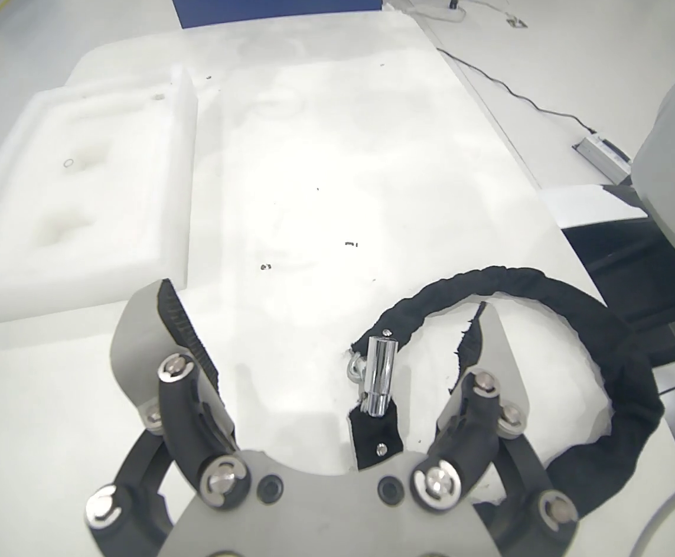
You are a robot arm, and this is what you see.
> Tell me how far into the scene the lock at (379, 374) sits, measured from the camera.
Around 17.5 centimeters
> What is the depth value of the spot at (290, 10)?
Around 54.2 centimeters
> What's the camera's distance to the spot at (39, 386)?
Around 19.3 centimeters
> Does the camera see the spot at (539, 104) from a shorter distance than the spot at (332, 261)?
No
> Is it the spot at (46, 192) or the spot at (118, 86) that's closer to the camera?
The spot at (46, 192)
